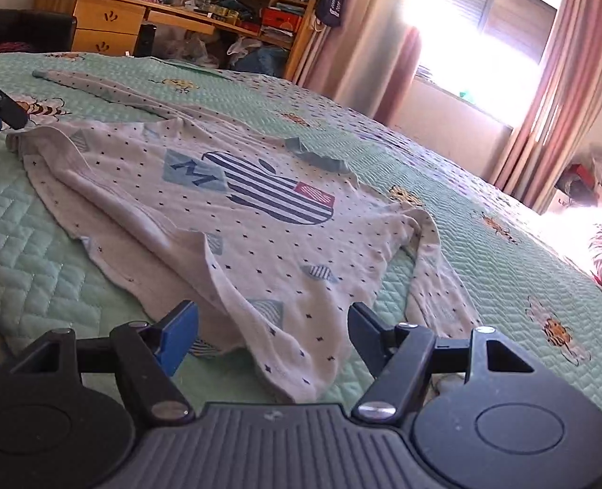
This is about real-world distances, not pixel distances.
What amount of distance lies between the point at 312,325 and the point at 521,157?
250.5 cm

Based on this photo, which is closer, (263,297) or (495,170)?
(263,297)

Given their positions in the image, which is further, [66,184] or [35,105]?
[35,105]

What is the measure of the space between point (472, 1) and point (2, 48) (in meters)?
3.586

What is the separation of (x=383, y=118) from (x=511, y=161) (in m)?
0.994

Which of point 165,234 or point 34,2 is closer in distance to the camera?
point 165,234

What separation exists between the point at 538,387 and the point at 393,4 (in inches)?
107.31

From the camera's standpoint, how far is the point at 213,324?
0.199m

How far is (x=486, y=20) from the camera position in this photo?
2.423 metres

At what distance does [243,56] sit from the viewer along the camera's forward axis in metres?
2.238

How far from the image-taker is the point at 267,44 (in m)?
2.215

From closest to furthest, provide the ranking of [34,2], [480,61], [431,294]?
[431,294]
[34,2]
[480,61]

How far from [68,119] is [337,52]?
2.326 m

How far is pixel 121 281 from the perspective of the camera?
0.638ft

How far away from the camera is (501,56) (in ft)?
8.090

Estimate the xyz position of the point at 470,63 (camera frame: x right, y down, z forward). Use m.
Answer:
(1.547, -1.571, 2.577)

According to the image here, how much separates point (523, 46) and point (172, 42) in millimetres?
2985

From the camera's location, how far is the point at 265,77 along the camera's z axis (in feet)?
4.920

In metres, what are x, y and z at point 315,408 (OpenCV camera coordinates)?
(0.003, 0.030, 0.061)

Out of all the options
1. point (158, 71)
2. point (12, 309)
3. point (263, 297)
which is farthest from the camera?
point (158, 71)

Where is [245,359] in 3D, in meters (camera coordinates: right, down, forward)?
(-0.030, 0.065, 0.190)

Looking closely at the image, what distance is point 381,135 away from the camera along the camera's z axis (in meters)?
1.283

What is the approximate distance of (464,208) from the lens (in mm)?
753
